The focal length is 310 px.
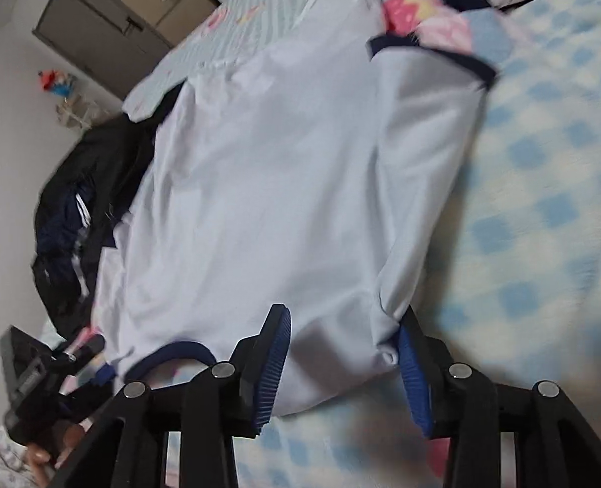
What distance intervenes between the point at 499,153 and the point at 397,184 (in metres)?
0.055

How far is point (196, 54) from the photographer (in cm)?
83.8

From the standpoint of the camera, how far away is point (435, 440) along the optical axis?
0.103 metres

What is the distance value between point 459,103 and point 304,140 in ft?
0.378

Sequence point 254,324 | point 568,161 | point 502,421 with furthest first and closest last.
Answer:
point 254,324, point 568,161, point 502,421

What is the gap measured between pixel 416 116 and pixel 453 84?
36mm

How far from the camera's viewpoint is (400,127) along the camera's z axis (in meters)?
0.141

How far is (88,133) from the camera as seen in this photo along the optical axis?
1.867ft

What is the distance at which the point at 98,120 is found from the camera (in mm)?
2160

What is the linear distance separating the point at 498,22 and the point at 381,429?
0.924ft

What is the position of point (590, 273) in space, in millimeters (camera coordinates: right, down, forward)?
(116, 13, 82)

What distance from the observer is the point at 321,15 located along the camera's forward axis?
28.4cm

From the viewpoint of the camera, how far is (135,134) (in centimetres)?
52.3

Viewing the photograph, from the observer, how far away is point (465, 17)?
168 mm

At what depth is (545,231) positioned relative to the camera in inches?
3.83

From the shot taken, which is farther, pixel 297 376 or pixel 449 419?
pixel 297 376

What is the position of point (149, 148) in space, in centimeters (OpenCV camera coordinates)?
(-30.7, -18.4, 53.9)

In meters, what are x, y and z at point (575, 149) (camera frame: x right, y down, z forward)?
(0.125, -0.043, 0.093)

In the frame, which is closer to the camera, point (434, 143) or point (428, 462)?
point (428, 462)

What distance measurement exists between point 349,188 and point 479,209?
73 mm

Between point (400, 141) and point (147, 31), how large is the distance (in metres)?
2.843

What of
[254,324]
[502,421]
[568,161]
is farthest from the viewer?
[254,324]

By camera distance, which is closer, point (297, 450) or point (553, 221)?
point (553, 221)
